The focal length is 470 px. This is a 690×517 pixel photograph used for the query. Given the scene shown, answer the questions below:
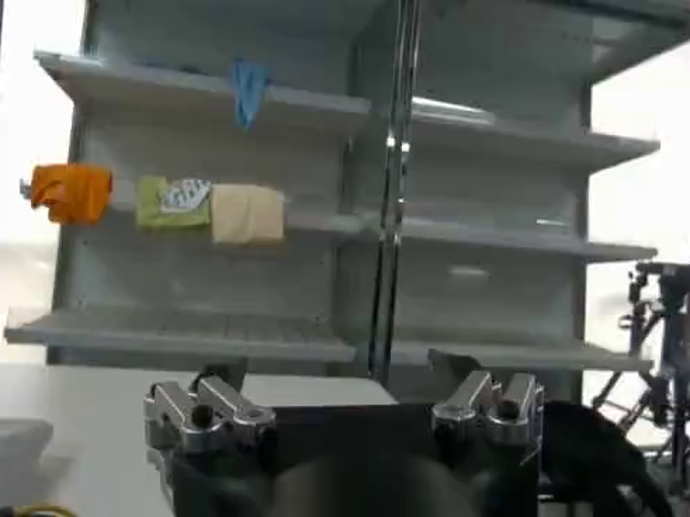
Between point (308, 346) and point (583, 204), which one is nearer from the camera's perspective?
point (308, 346)

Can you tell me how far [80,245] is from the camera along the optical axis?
1.49 metres

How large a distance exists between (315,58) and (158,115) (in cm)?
58.0

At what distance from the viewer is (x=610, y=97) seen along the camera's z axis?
5.129 feet

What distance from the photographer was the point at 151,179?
1195 millimetres

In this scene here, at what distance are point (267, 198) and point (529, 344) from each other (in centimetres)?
101.7

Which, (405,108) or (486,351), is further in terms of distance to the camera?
(486,351)

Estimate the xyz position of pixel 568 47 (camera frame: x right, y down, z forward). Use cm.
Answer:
(68.8, -65.1, 146.3)

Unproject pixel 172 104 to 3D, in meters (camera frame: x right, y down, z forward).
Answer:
(-0.517, -0.458, 1.375)

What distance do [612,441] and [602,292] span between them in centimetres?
59.6

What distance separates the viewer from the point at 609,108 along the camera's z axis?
5.154ft

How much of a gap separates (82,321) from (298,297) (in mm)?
678

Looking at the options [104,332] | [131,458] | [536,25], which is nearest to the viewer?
[131,458]

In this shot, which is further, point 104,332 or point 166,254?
point 166,254

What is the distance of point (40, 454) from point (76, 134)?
138.2 centimetres

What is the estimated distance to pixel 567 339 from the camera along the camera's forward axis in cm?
175.6

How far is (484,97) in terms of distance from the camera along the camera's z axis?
1.46 meters

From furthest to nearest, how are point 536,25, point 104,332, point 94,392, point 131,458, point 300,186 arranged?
1. point 300,186
2. point 536,25
3. point 104,332
4. point 94,392
5. point 131,458

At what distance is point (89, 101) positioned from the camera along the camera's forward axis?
56.42 inches

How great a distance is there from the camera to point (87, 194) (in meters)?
1.15

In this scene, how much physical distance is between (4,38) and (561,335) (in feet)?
6.24

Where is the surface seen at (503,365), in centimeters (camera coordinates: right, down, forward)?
(47.5, 32.2, 140.5)

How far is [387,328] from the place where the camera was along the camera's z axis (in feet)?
3.97
